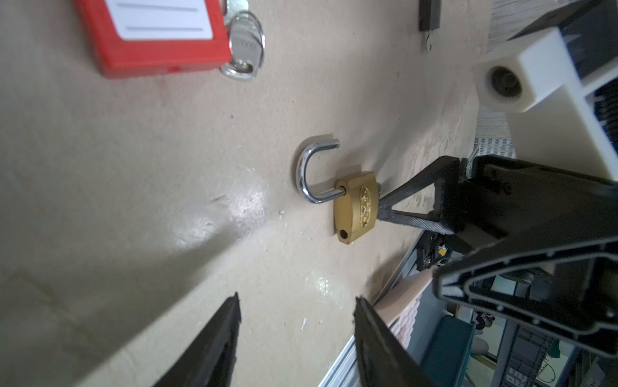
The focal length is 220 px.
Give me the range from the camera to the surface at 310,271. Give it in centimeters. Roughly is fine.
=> That's 17 centimeters.
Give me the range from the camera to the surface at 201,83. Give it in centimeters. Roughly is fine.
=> That's 9 centimeters.
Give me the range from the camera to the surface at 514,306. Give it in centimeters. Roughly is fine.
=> That's 11 centimeters.
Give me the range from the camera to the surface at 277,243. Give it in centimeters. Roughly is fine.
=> That's 14 centimeters.
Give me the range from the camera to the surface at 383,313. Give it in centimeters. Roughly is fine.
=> That's 23 centimeters.
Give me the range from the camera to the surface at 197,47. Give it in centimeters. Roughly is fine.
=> That's 7 centimeters.
